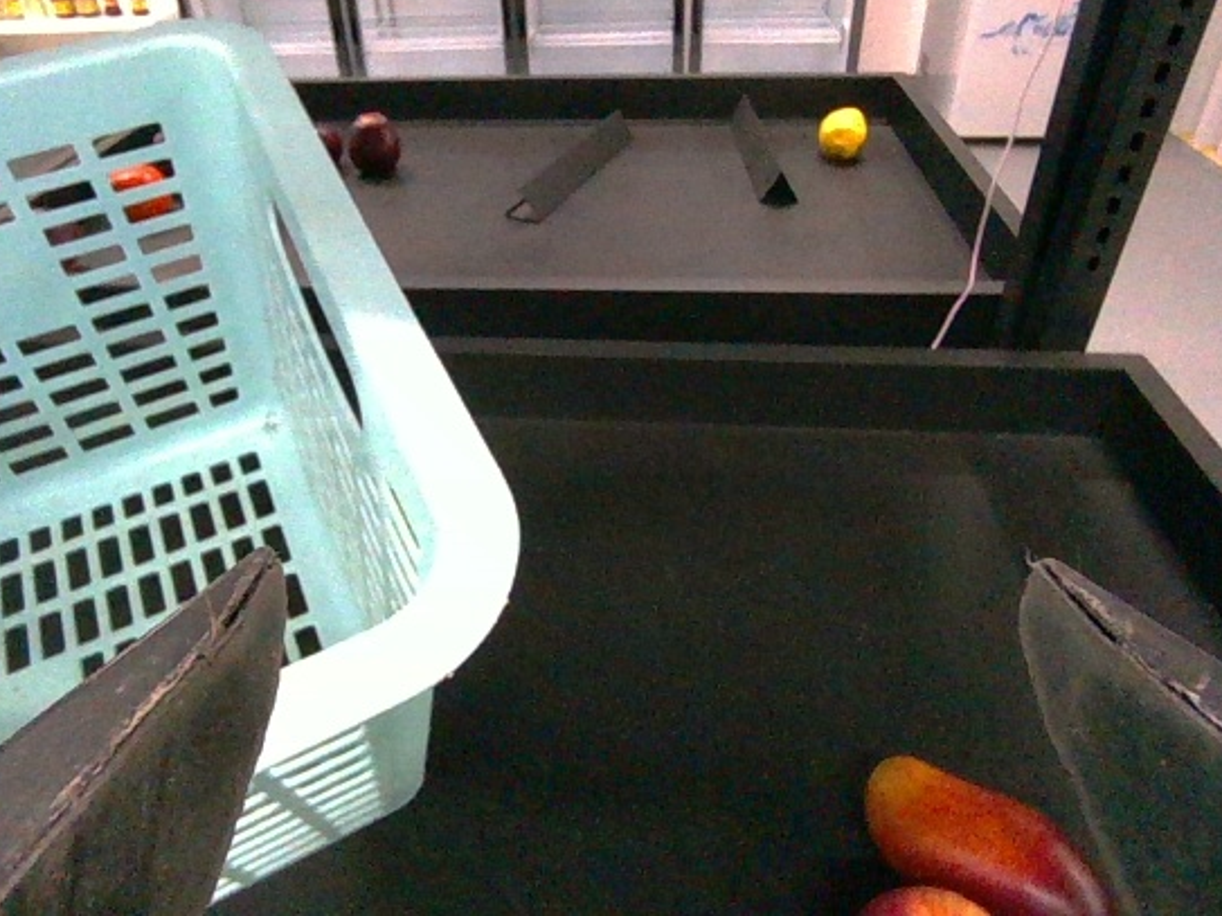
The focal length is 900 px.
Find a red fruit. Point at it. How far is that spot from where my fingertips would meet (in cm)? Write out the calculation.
Where the fingertips would meet: at (649, 588), depth ≈ 10.0 cm
Red fruit: at (376, 149), depth ≈ 125.5 cm
Ahead = object depth - fingertip depth = 125.5 - 10.0 = 115.5 cm
Right of the fingertips ≈ -29.1 cm
Down from the fingertips ≈ -35.5 cm
Total distance = √(ahead² + right² + down²) = √(115.5² + (-29.1)² + (-35.5)²) = 124.3 cm
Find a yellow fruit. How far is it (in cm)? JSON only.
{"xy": [845, 127], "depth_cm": 129.1}
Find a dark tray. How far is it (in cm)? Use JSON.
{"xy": [676, 678], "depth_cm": 57.4}
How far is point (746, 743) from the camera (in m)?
0.530
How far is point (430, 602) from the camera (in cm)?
18.4
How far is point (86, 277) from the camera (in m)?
0.356
